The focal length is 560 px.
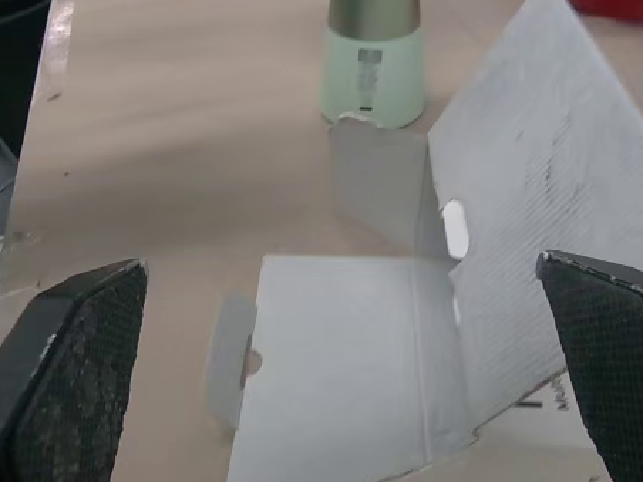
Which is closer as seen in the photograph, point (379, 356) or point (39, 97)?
point (379, 356)

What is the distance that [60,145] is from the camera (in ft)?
1.331

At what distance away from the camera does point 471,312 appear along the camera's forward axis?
0.588ft

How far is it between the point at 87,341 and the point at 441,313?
23.3 cm

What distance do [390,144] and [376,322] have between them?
8.9 centimetres

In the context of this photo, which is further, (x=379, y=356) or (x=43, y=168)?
(x=43, y=168)

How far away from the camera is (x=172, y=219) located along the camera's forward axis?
0.343 meters

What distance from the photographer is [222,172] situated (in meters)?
0.373

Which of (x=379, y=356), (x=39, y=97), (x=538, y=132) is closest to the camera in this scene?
(x=538, y=132)

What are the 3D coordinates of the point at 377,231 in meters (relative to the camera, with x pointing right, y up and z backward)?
(0.033, 0.006, -0.327)

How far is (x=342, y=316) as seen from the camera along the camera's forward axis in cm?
28.7

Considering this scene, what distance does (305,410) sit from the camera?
0.831 ft

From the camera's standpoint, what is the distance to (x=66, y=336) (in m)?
0.069

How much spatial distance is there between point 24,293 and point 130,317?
0.255 metres

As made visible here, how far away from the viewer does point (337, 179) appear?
1.034ft

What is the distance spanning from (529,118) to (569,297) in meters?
0.113

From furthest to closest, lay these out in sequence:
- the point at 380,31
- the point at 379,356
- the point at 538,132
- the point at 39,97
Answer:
the point at 39,97, the point at 380,31, the point at 379,356, the point at 538,132

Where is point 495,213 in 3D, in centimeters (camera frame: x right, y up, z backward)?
(5.8, 0.9, -18.6)

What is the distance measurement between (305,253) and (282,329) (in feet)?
0.171

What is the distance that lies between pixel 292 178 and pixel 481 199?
187 mm

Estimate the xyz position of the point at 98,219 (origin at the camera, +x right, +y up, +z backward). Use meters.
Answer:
(-0.141, 0.014, -0.347)

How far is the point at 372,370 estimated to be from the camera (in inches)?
10.47
